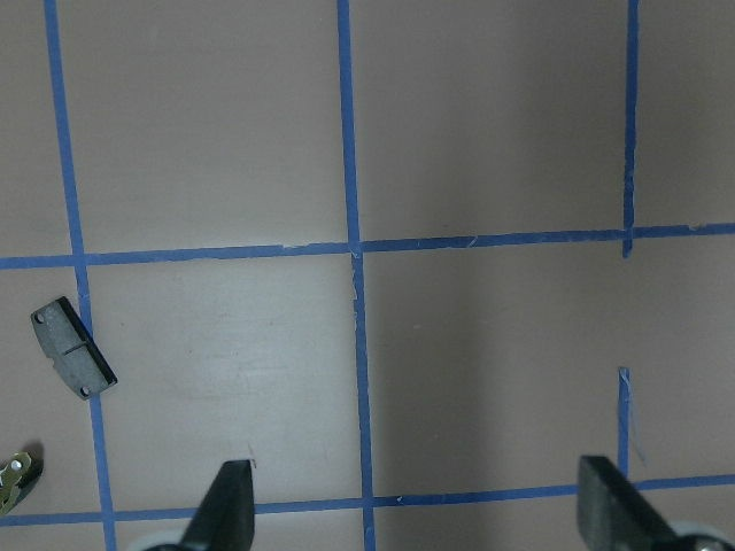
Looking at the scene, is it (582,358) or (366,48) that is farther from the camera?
(582,358)

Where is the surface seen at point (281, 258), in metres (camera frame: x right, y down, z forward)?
(-0.078, -0.017, 0.467)

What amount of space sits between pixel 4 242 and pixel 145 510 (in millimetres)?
270

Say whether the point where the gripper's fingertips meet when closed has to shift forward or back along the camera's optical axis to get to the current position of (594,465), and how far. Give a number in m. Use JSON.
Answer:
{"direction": "back", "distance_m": 0.024}

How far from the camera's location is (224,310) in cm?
47.1

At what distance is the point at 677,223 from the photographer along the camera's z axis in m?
0.47

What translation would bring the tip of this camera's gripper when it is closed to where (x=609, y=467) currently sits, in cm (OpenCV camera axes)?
(4.8, -0.9, -2.6)

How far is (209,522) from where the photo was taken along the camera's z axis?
0.371ft

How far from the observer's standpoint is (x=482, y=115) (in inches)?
17.96

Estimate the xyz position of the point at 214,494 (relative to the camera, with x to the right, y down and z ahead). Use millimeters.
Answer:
(-37, 51, 125)

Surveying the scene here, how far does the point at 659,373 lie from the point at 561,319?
10.8 centimetres

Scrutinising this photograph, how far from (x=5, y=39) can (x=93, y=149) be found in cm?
11.2

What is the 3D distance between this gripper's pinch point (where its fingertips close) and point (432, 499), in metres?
0.37

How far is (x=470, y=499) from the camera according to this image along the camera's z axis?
1.642 feet

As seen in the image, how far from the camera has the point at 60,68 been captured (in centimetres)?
44.0

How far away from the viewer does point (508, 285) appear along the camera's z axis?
0.48 metres

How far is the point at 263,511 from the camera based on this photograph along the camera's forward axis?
0.50 metres

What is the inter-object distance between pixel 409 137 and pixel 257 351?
9.09 inches

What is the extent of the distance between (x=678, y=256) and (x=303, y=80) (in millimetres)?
364

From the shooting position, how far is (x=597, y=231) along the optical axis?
1.548 feet

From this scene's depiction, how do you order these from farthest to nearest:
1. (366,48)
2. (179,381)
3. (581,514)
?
(179,381) > (366,48) > (581,514)

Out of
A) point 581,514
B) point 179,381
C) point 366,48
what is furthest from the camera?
point 179,381

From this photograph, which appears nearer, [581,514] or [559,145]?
[581,514]

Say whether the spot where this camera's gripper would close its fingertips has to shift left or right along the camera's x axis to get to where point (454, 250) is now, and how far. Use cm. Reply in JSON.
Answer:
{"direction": "right", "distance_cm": 6.1}

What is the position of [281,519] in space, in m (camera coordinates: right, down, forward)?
(-0.083, 0.226, 0.498)

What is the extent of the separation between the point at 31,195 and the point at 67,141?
2.20 inches

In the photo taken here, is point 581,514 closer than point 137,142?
Yes
